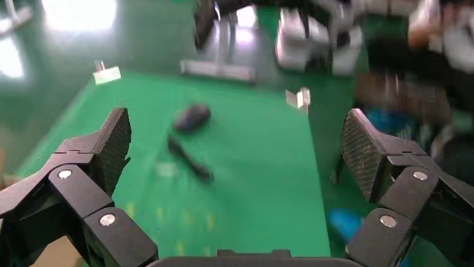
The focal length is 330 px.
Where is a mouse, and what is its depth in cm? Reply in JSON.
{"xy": [194, 116], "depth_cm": 65.0}
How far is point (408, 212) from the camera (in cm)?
8.7
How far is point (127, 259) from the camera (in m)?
0.073
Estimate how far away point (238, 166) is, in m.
0.588
